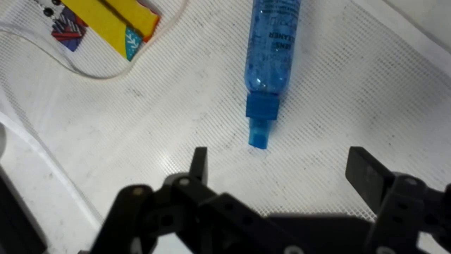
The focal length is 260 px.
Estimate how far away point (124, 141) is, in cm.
23.5
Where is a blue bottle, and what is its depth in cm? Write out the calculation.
Position in the image: (272, 60)
Edges: (245, 70), (289, 75)
Size in the image = √((289 - 245)² + (75 - 70)²) = 44 px
Actual size ≈ 3.1 cm
Distance = focal length × actual size / size in the image = 260 × 3.1 / 44 = 18.3 cm
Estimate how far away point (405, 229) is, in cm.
7.9
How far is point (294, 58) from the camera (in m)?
0.188
